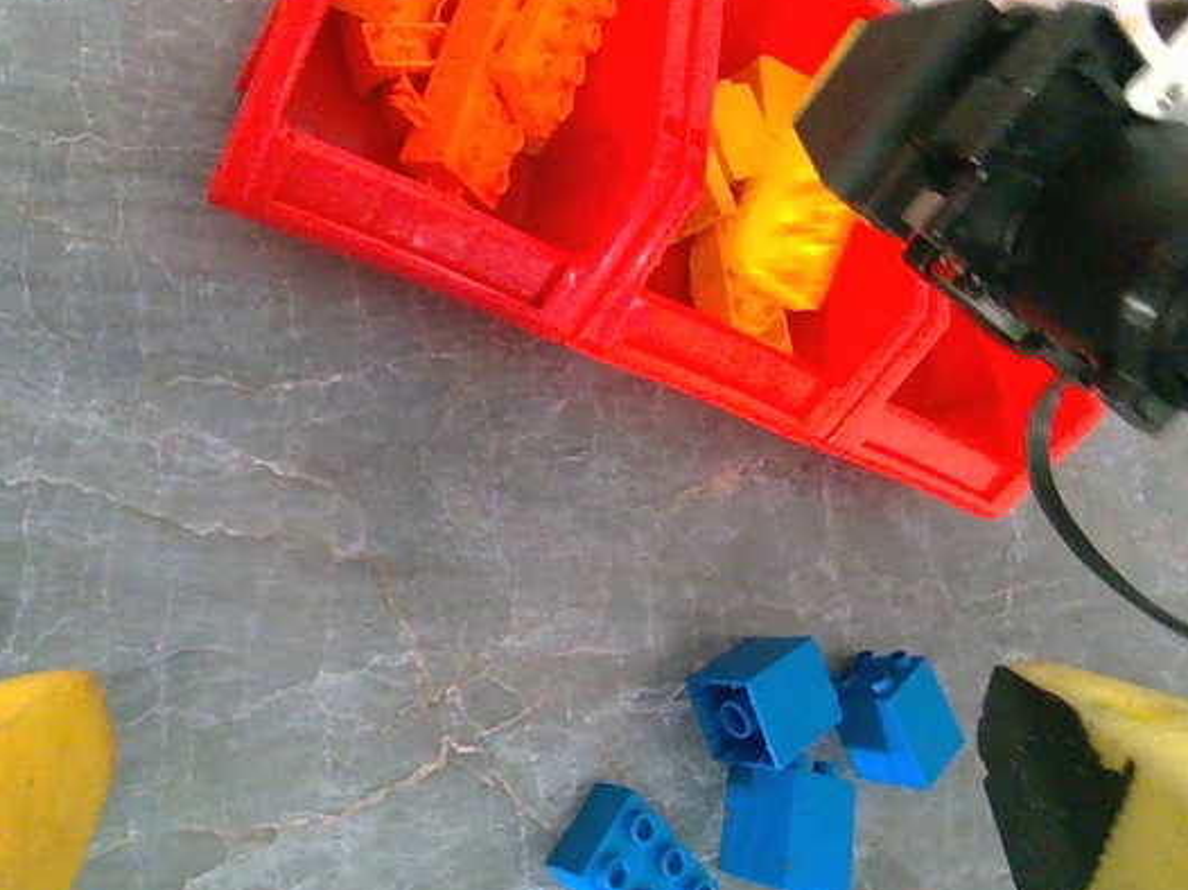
In reality, the blue lego seen at [789, 746] is 4.9 cm wide.
The blue lego seen at [789, 746] lies at roughly 30.1 cm from the camera.
